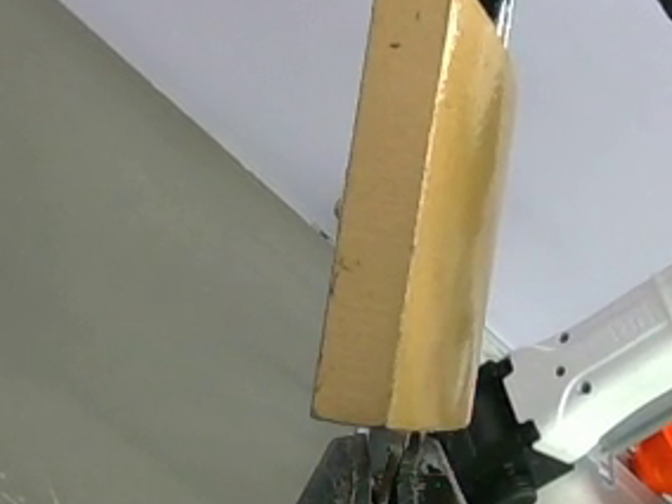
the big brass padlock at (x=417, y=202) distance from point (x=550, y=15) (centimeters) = 70
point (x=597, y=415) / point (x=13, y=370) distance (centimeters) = 33
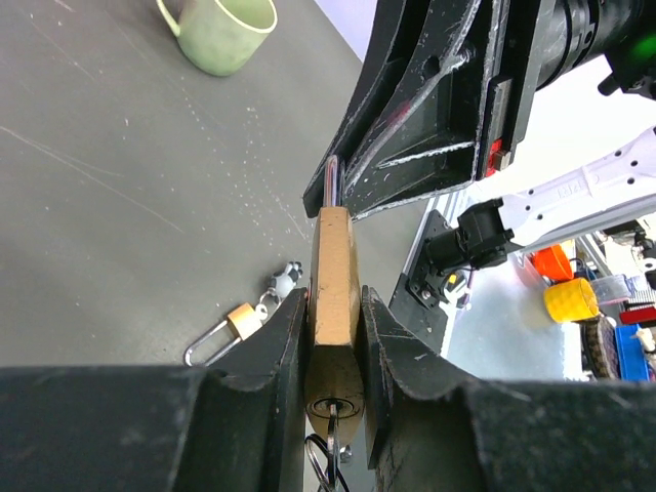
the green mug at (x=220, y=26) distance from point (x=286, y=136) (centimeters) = 16
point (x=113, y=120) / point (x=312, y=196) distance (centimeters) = 29
